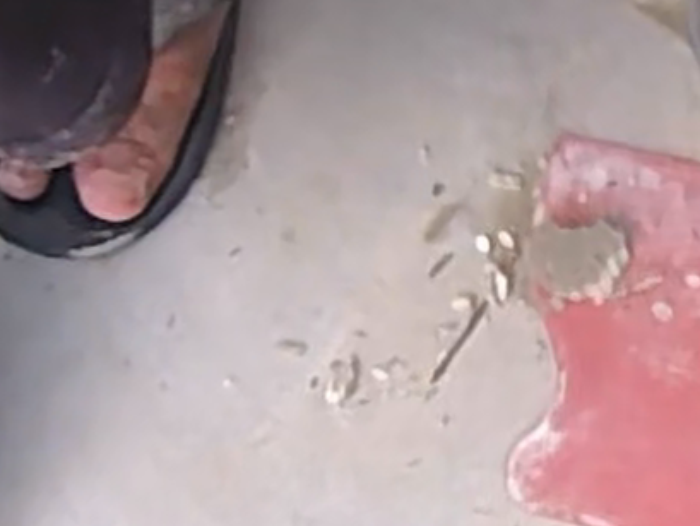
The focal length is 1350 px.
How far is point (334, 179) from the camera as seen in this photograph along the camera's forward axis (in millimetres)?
545

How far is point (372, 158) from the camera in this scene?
54.4 cm

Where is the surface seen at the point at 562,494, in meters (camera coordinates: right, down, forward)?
(0.075, 0.082, 0.482)

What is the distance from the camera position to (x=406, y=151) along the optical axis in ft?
1.778

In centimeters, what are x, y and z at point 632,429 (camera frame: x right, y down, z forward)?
(10.1, 6.0, 48.2)

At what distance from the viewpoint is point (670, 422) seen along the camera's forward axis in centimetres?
47.9

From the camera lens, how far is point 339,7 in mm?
569

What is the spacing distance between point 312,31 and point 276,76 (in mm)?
24

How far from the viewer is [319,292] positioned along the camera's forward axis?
533mm

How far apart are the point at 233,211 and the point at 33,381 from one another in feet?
0.321

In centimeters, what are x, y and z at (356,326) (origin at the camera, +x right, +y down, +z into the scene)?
(0.3, 2.4, 52.4)

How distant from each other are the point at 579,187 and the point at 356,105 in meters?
0.099

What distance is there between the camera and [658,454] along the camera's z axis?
47.7 centimetres

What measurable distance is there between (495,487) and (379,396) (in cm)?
5.6

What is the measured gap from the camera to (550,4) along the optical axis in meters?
0.552

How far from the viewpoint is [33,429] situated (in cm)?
54.8
